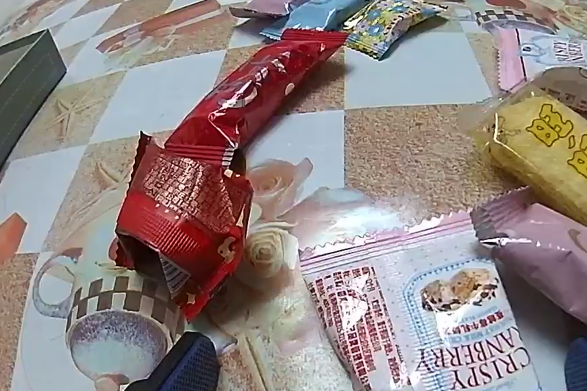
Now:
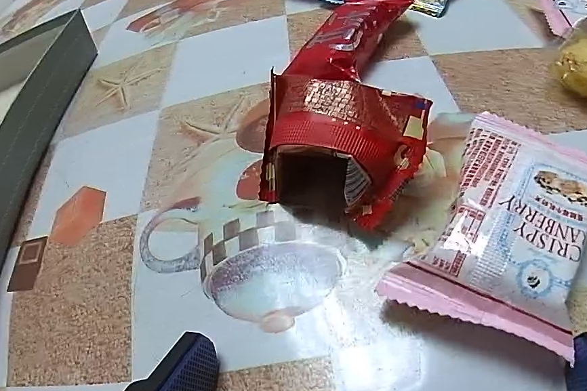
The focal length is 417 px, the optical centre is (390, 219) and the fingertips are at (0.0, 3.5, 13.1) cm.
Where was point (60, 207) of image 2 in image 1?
out of view
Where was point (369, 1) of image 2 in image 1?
[299, 40]
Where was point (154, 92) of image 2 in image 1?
[89, 125]
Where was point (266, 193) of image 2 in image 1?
[122, 260]
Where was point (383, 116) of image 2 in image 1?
[216, 203]
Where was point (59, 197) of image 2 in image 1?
out of view
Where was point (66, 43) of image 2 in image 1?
[32, 62]
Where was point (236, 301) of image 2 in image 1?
[84, 356]
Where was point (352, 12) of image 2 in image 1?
[266, 57]
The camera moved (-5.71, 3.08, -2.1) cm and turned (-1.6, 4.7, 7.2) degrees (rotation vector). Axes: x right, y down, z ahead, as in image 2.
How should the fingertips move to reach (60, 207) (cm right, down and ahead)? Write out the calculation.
In image 1: out of view, so can't triangulate
Depth ≈ 13.9 cm
Right of the camera ≈ -14.3 cm
Down from the camera ≈ -0.5 cm
Offset = (right, down, depth) - fingertips = (-14.3, -0.5, 13.9) - (0.0, 3.5, 13.1) = (-14.3, -4.0, 0.8) cm
Between the fingers? no
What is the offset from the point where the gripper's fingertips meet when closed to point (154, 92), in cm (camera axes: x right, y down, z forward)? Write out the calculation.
In image 1: (89, 125)
Lens distortion: too large to triangulate
Depth ≈ 17.7 cm
Right of the camera ≈ -11.7 cm
Down from the camera ≈ -6.3 cm
Offset = (right, down, depth) - fingertips = (-11.7, -6.3, 17.7) - (0.0, 3.5, 13.1) = (-11.7, -9.8, 4.6) cm
Between the fingers? no
